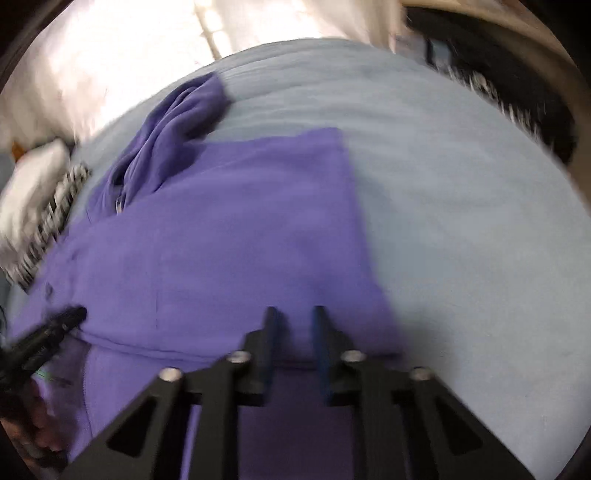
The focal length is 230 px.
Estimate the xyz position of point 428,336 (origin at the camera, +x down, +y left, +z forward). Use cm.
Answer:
(4.1, -6.7, 9.5)

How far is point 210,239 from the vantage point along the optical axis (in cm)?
15.2

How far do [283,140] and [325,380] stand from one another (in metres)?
0.198

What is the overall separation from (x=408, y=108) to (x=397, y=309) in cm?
24.2

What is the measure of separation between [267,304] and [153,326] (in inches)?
3.22

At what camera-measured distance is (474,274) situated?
10.3 centimetres

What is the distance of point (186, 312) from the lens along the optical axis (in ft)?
0.412

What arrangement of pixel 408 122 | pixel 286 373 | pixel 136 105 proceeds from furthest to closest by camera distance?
pixel 136 105, pixel 408 122, pixel 286 373

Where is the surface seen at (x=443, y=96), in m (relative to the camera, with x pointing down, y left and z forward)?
(-0.227, -0.213, 0.214)

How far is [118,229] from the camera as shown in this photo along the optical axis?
184 millimetres

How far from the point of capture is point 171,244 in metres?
0.158

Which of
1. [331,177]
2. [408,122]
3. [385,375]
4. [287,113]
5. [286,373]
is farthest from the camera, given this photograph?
[287,113]

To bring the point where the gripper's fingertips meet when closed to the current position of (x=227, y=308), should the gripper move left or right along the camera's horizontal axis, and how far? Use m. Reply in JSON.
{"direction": "left", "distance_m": 0.040}

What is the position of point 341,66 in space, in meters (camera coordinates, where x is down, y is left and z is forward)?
(-0.365, -0.090, 0.321)

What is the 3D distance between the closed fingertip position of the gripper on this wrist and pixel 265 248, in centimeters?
4.5

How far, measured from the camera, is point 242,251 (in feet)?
0.460

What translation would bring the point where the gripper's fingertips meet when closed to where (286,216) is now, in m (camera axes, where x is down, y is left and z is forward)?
(-0.061, 0.007, 0.016)

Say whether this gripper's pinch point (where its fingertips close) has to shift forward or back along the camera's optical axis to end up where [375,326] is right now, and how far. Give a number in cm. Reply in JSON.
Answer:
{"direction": "back", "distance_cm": 2.6}

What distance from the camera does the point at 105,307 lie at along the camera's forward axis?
14.1 centimetres

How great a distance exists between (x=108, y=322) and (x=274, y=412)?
0.150 m

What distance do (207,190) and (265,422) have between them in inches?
7.04

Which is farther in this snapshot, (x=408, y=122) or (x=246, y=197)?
(x=408, y=122)

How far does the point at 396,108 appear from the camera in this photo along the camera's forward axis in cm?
20.9

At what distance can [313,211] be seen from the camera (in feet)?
0.462

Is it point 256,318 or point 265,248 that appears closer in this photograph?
point 256,318

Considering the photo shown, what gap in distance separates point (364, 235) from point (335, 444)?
0.115 m

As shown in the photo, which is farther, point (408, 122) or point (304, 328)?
point (408, 122)
